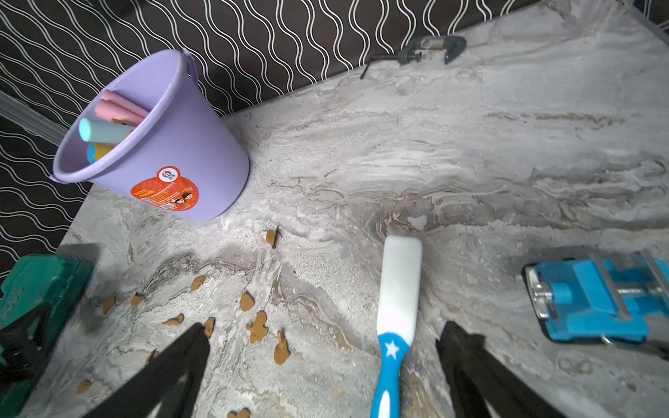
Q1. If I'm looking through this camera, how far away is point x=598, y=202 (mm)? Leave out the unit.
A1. 226

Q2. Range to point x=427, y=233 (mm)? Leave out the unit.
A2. 272

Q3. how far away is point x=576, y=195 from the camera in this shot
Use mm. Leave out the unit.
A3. 235

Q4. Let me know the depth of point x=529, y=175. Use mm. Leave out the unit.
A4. 259

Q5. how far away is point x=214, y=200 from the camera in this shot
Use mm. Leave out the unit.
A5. 374

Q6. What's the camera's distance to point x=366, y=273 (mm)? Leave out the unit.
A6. 277

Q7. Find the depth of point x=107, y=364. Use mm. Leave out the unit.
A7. 355

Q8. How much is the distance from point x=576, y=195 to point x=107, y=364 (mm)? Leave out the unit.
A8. 641

